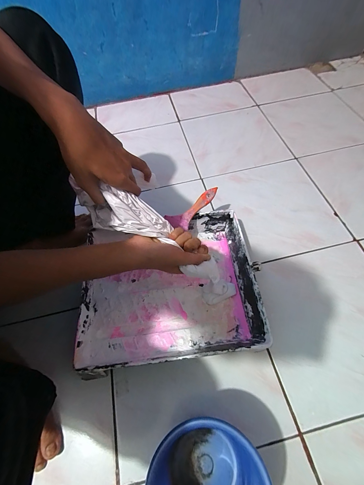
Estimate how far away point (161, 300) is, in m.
0.43
